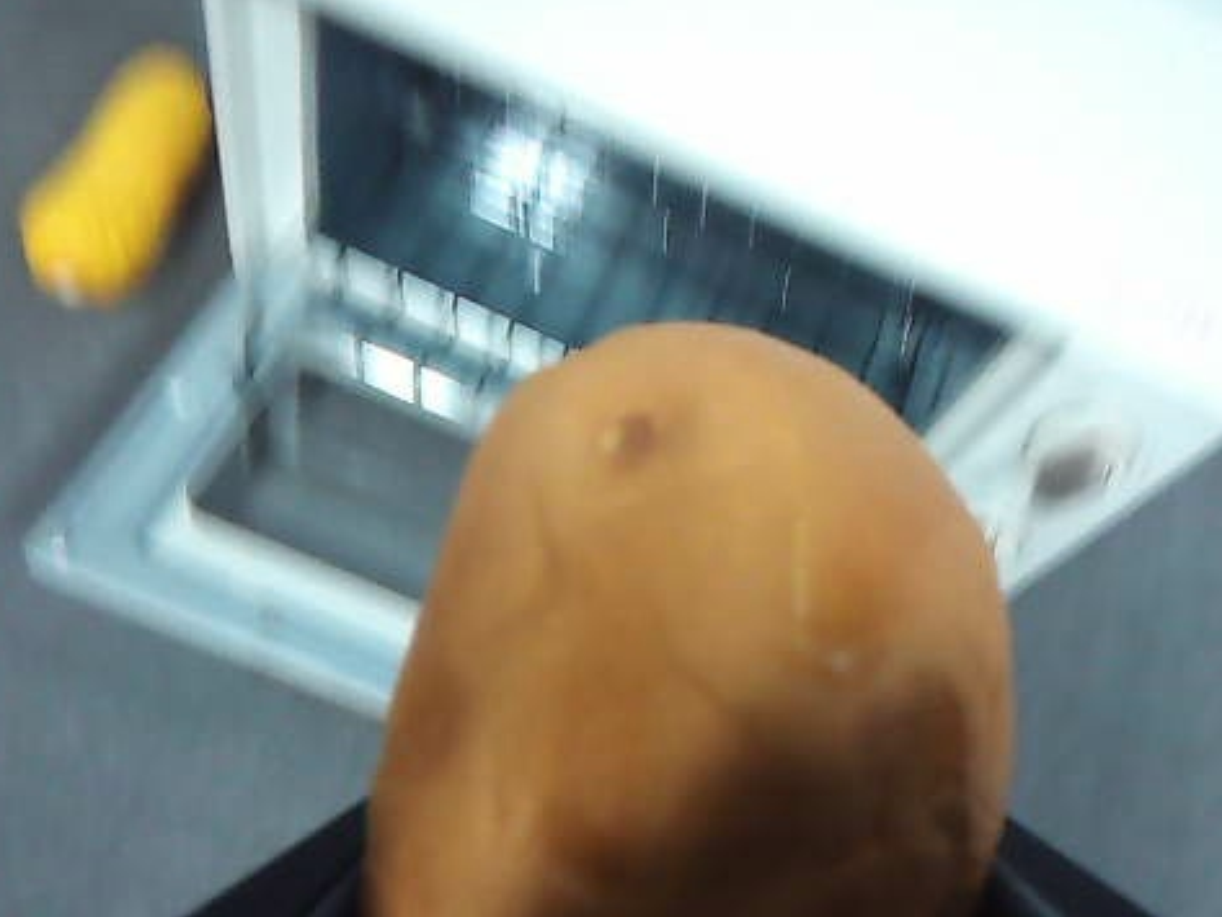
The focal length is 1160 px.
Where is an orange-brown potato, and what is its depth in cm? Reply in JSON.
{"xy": [685, 822], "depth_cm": 8.3}
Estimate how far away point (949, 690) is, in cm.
9.1
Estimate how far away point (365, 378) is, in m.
0.512
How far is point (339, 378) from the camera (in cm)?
51.3
